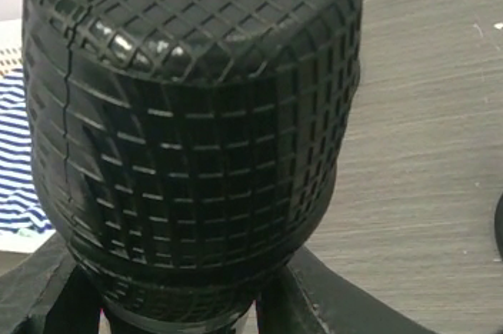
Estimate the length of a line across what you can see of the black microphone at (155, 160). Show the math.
Real size ≈ 4.2 cm
Opposite edges: (32, 155), (335, 168)
Apparent size = √((335 - 32)² + (168 - 155)²) = 303 px
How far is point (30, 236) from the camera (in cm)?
49.7
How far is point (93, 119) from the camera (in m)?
0.073
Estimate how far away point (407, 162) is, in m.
0.504
